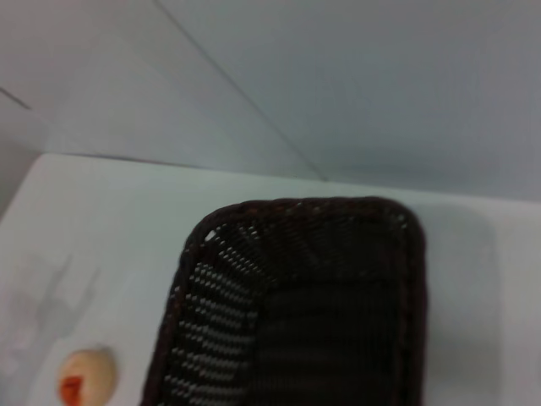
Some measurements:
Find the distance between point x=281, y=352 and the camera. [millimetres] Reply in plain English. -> I'd say 440 mm.
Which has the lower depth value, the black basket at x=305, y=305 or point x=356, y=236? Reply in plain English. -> Looks like point x=356, y=236.
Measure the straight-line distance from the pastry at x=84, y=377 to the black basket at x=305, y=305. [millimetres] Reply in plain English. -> Roughly 234 mm in a straight line.
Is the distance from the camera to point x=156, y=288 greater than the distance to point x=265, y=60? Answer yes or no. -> Yes
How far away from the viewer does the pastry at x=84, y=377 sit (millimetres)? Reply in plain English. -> The camera is 505 mm from the pastry at x=84, y=377.
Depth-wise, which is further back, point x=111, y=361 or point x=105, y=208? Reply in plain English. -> That would be point x=105, y=208.
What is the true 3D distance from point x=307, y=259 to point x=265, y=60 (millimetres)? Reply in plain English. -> Approximately 178 mm.
